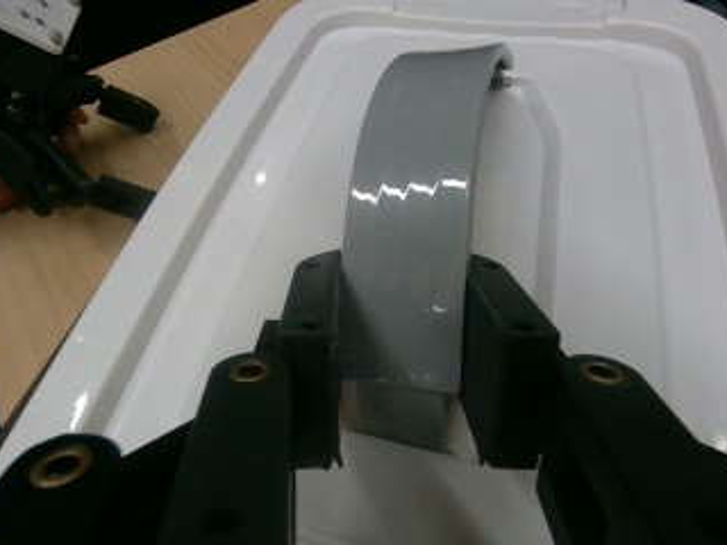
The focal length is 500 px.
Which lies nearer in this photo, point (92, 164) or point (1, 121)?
point (1, 121)

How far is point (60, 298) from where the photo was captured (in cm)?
29.5

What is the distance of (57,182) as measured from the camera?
282 mm

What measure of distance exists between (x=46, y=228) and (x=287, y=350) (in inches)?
13.11

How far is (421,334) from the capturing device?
0.316ft

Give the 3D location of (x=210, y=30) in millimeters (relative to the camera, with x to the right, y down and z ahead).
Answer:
(-150, -236, 474)

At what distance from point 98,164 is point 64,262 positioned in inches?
3.72

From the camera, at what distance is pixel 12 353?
275mm

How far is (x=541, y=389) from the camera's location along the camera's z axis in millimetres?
76

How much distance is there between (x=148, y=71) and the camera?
0.439m

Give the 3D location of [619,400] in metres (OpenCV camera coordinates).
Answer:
(0.033, 0.017, 0.065)

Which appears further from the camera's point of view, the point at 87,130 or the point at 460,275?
the point at 87,130

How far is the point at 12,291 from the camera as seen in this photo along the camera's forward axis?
300 mm

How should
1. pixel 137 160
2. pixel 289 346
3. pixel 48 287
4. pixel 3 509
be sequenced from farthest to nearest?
1. pixel 137 160
2. pixel 48 287
3. pixel 289 346
4. pixel 3 509

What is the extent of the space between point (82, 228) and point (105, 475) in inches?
12.75

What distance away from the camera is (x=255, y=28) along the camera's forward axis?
0.469m

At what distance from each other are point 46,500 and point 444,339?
6.7 cm
